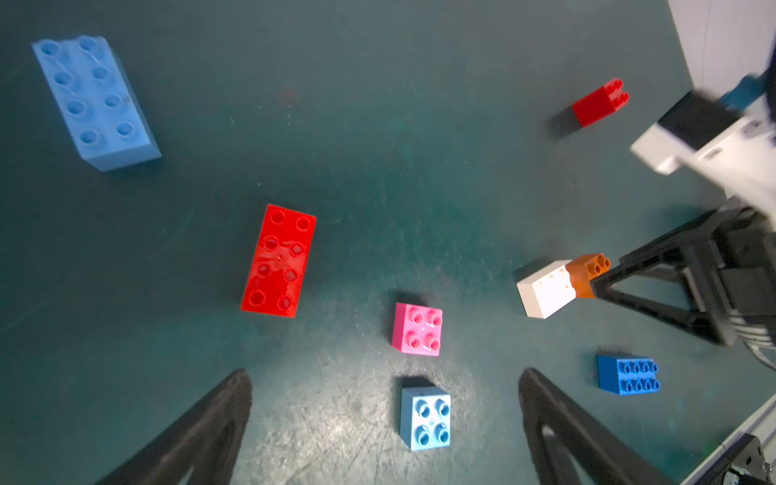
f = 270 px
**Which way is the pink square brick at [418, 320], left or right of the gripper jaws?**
Right.

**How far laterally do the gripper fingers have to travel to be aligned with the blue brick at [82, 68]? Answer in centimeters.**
17 centimeters left.

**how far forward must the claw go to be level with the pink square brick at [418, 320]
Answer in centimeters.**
Approx. 8 centimeters.

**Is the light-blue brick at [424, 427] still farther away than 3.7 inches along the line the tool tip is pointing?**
No.

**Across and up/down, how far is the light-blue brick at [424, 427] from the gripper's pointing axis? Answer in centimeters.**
3 centimeters right / 11 centimeters down.

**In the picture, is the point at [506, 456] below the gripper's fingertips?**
Yes.

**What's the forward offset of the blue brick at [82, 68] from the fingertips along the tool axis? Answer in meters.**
Approx. 0.11 meters.

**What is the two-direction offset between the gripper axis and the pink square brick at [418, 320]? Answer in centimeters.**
2 centimeters right / 5 centimeters down.

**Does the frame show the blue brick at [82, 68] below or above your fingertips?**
Above.

